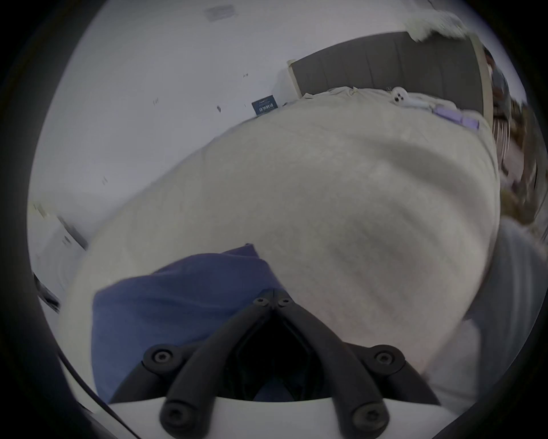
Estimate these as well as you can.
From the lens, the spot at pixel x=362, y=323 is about 8.7 cm away.
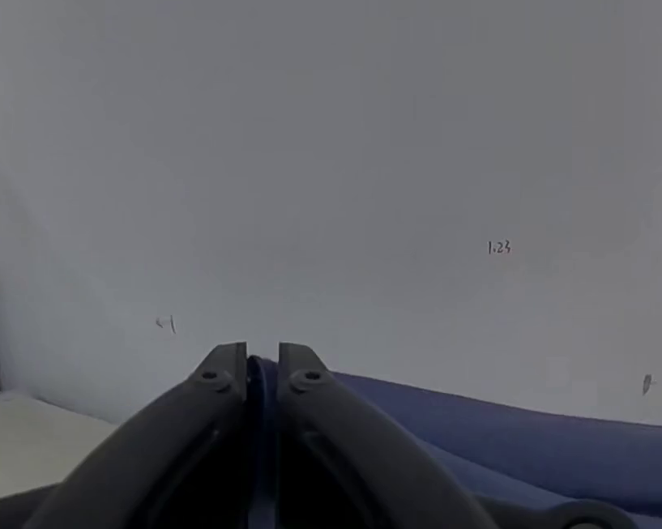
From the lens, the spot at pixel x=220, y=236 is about 85.5 cm away.
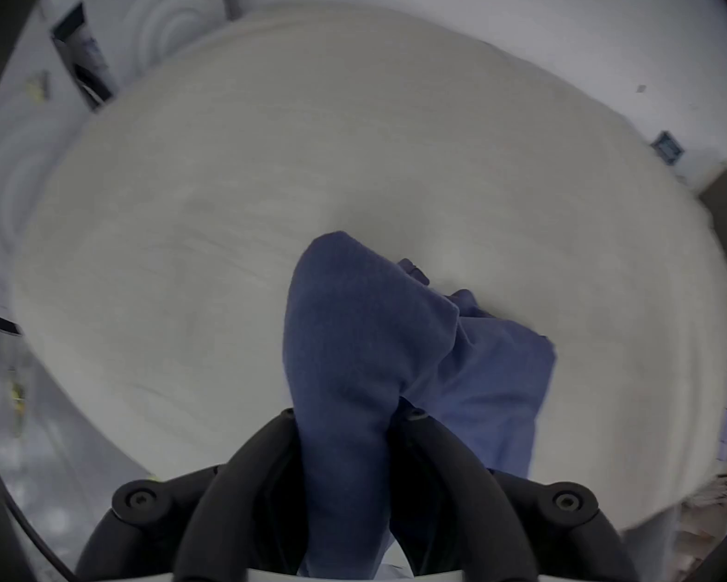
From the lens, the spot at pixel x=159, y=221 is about 21.6 cm away.
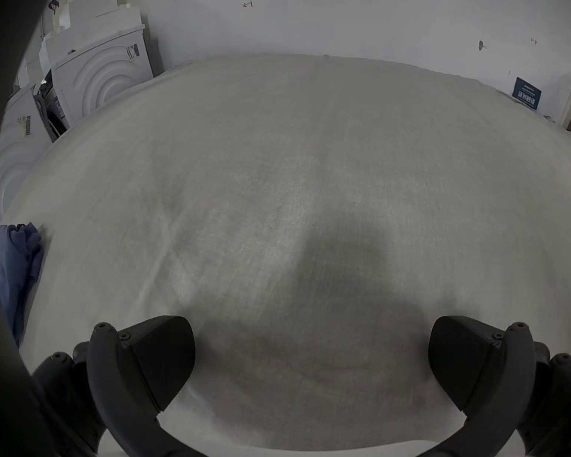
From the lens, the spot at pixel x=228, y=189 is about 14.2 cm away.
